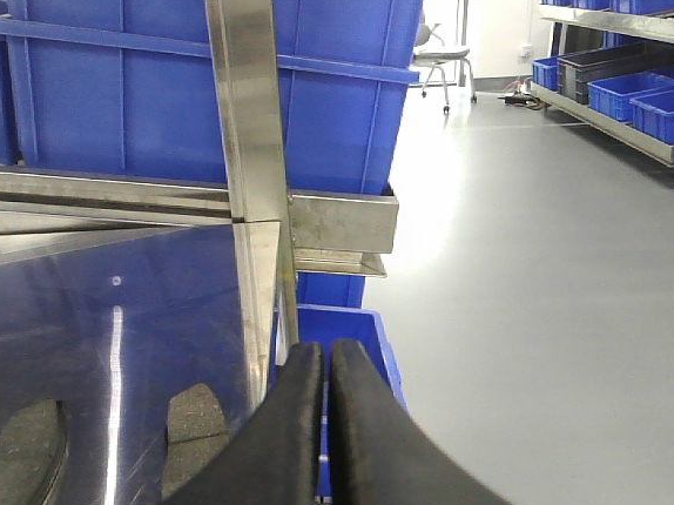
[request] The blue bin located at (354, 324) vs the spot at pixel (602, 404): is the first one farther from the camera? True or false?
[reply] False.
